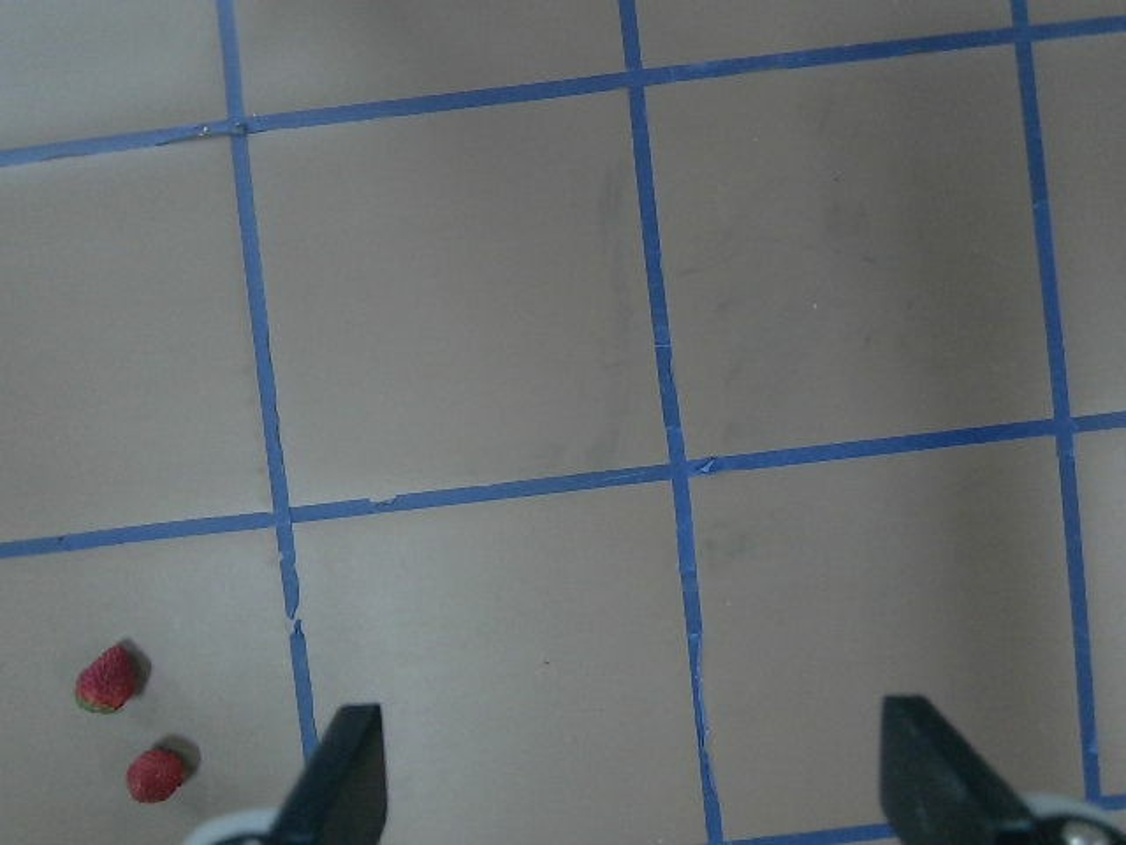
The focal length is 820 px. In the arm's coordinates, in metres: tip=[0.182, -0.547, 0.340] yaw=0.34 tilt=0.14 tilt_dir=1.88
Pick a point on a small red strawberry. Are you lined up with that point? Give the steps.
Small red strawberry: pixel (108, 682)
Where the gripper would land: (590, 537)
Error right in the image ≈ -0.284 m
Error up in the image ≈ -0.078 m
Image right, in the arm's axes = (cos(yaw), sin(yaw)) = (cos(0.34), sin(0.34)) = (0.943, 0.333)
Image up, in the arm's axes = (-sin(yaw), cos(yaw)) = (-0.333, 0.943)
Move = error right · image right + error up · image up = -0.284 · (0.943, 0.333) + (-0.078) · (-0.333, 0.943) = (-0.242, -0.168) m
Goal = tip + move = (0.182, -0.547) + (-0.242, -0.168) = (-0.060, -0.715) m
Distance to move = √((-0.242)² + (-0.168)²) = 0.295 m
Lined up (within 0.02 m)? 0.295 ≥ 0.02, so no
